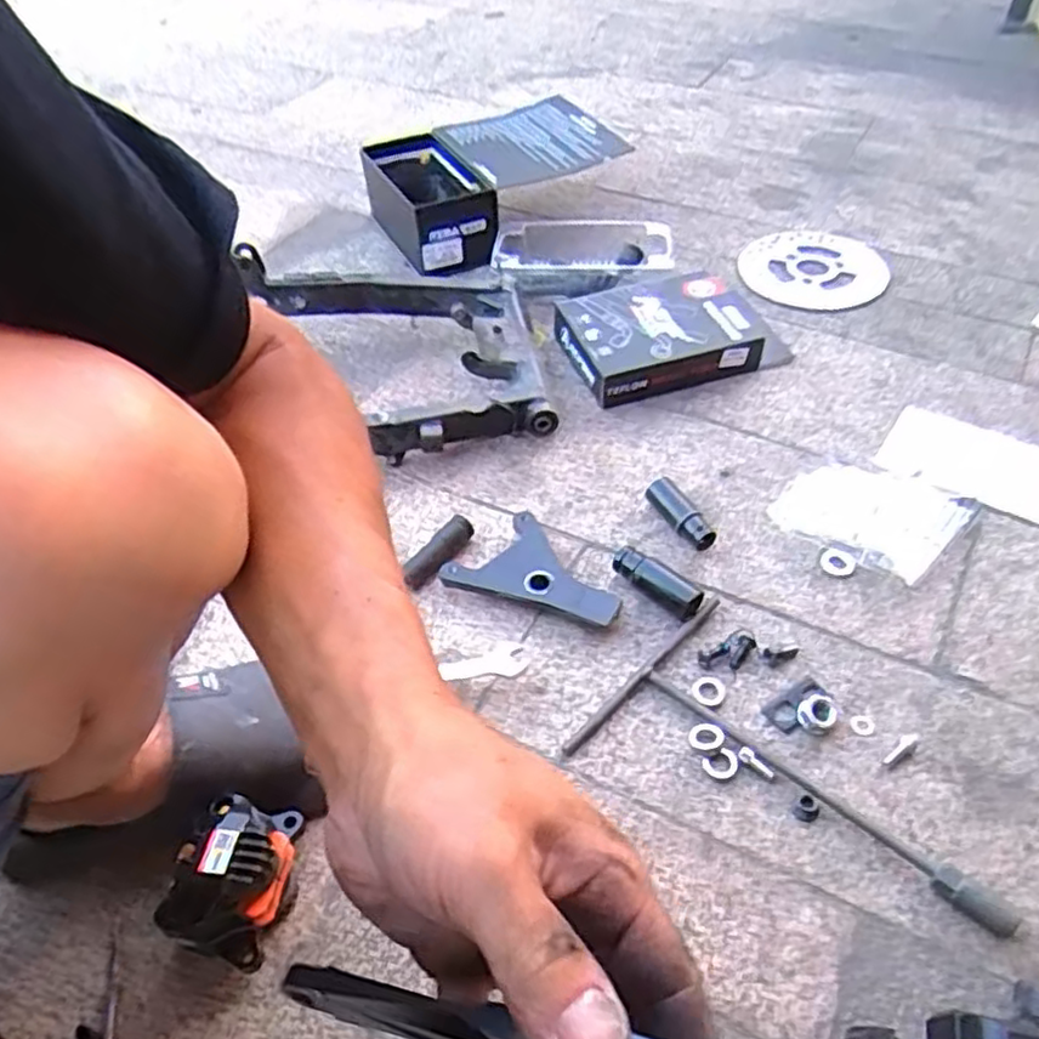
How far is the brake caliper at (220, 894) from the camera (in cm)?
48.6
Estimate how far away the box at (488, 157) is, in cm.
101.2
